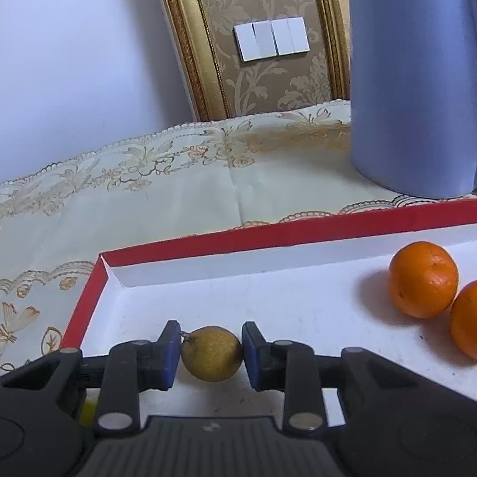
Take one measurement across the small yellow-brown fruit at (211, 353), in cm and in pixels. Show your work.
Actual size ≈ 2.6 cm
Opposite edges: (211, 325), (211, 382)
Size in the image = 382 − 325 = 57 px
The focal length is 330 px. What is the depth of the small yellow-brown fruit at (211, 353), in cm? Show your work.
Distance = focal length × actual size ÷ size in the image = 330 × 2.6 ÷ 57 = 15.1 cm
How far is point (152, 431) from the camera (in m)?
0.06
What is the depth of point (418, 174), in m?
0.23
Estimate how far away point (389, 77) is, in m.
0.20
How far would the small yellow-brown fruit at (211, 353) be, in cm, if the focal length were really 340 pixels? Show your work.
Distance = focal length × actual size ÷ size in the image = 340 × 2.6 ÷ 57 = 15.5 cm
